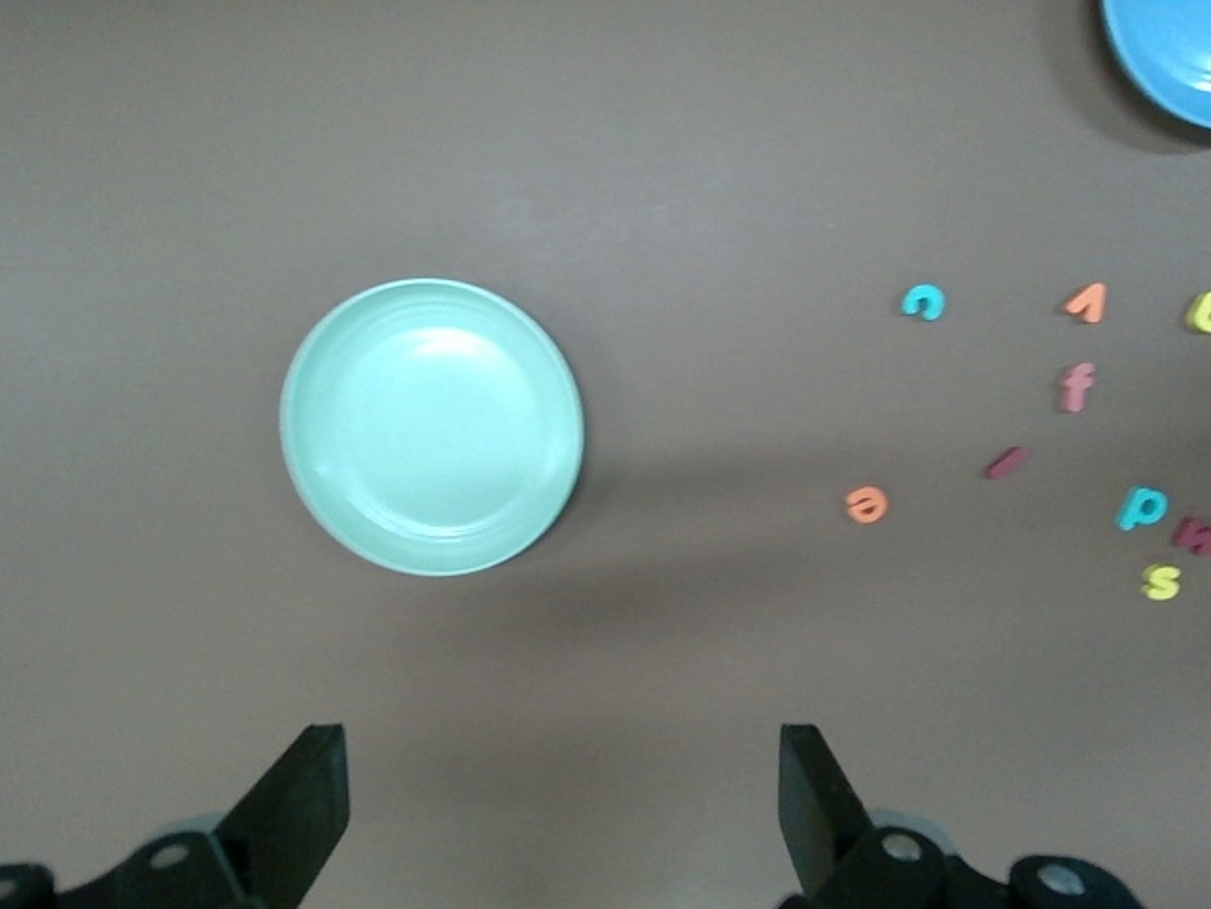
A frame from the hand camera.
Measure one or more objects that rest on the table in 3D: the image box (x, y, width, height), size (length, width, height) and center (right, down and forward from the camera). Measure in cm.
- mint green plate: [280, 278, 305, 298]; [19.4, 19.2, 2.2]; [-11.4, -1.7, 49.8] cm

